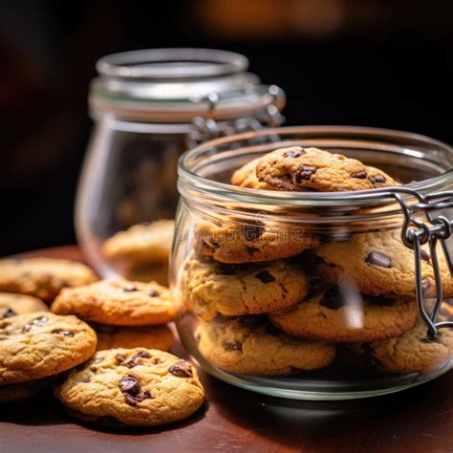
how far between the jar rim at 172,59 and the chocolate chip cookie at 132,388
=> About 11.3in apart.
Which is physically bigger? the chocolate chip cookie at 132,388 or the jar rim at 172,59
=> It'd be the jar rim.
